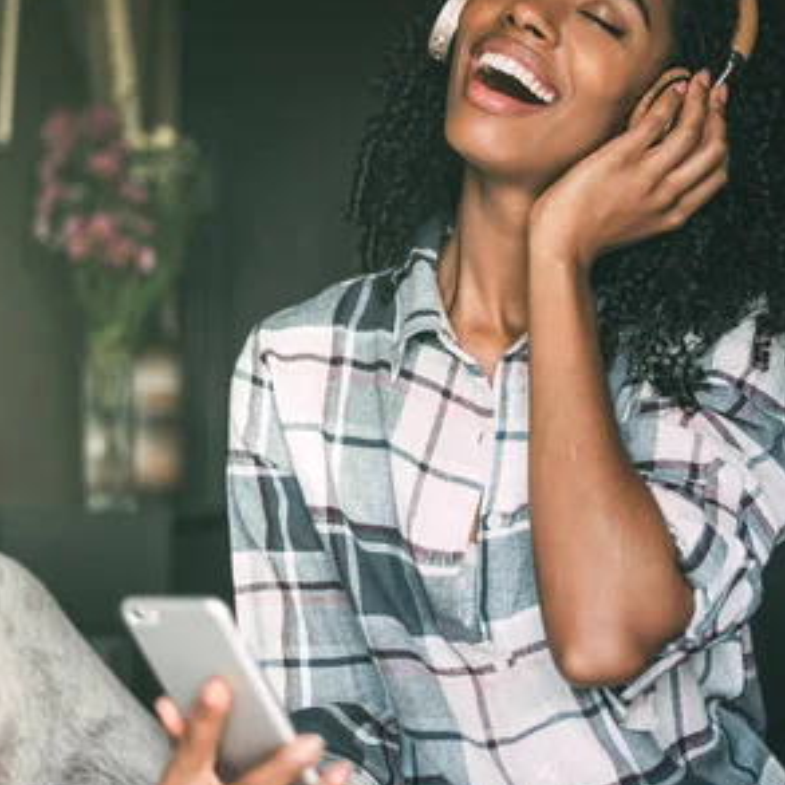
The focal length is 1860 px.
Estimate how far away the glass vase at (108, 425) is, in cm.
351.0
